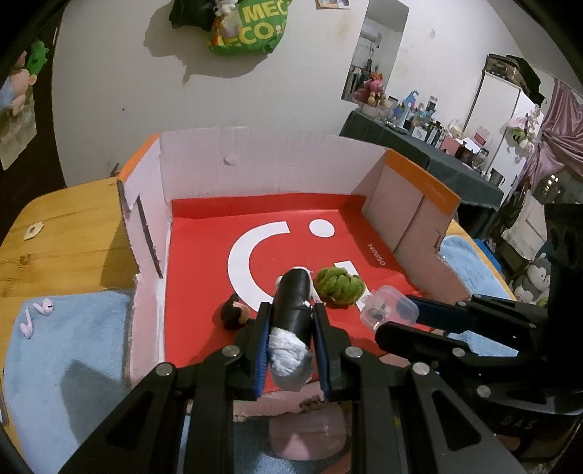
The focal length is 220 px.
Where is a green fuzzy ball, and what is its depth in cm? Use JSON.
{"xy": [338, 286], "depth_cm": 18.6}
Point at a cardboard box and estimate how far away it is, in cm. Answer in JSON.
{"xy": [276, 160], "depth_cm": 23.5}
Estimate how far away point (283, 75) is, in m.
0.90
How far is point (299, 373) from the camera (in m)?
0.09
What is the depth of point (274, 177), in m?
0.25
